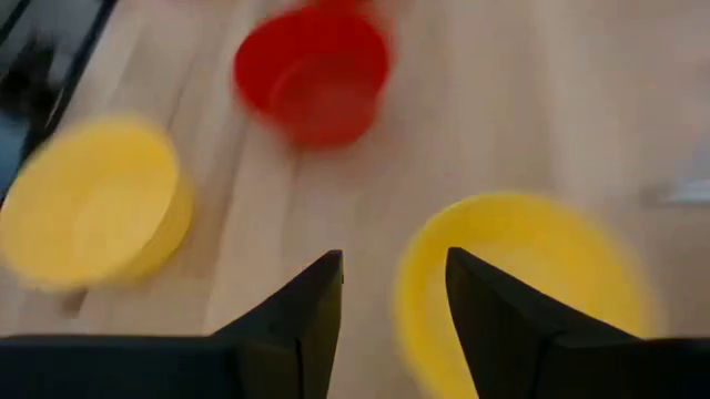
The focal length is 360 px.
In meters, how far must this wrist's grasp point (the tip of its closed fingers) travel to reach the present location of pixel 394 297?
0.123

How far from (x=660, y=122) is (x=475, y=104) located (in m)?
0.126

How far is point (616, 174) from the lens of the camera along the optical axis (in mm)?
238

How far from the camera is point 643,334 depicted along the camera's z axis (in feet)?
0.540

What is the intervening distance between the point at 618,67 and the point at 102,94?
43.6 centimetres

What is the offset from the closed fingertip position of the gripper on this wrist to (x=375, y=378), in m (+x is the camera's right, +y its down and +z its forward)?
(0.000, 0.085, 0.098)

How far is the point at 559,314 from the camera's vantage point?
65 millimetres

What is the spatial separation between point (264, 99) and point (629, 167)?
0.874ft

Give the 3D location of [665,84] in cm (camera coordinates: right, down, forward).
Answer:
(22.5, -8.5, 26.0)

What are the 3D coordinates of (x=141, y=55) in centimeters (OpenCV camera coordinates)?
(-20.6, -13.9, 34.0)

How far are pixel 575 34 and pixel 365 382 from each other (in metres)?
0.306

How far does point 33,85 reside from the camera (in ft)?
0.974

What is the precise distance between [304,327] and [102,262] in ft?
0.829

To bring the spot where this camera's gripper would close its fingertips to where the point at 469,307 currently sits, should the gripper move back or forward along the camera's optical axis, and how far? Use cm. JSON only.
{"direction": "back", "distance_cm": 2.2}

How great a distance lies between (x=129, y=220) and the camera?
10.35 inches

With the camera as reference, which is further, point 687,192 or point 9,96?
point 9,96

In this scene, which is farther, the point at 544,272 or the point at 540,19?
the point at 540,19

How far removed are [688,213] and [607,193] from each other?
46 mm

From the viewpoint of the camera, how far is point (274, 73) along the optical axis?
295 millimetres

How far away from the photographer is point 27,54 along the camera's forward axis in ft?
0.968

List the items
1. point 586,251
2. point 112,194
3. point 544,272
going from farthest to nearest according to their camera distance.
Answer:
1. point 112,194
2. point 544,272
3. point 586,251

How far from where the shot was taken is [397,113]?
0.278 metres

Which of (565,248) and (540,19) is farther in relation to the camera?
(540,19)

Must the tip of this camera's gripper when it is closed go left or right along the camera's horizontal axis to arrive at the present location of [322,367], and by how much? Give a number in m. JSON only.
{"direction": "left", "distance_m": 0.018}

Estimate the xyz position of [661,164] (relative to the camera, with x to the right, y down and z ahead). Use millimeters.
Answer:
(203, -24, 236)

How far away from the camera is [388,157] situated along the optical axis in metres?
0.263

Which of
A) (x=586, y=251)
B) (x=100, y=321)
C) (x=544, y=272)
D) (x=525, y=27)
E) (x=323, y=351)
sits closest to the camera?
(x=323, y=351)
